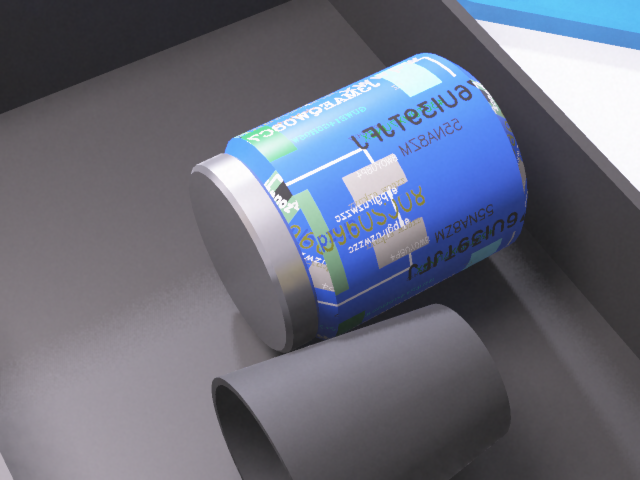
Input: Which is further off, the jar seen at (360, 200) or the spot at (66, 229)?
Output: spot at (66, 229)
Input: Find the distance between the cup seen at (367, 404) and the jar seen at (360, 200). Use cm. Number only.
Output: 8.0
Input: By what amount is the spot at (479, 13) deeper than the cup seen at (367, 404), in cm? Number only.
Output: 21.7
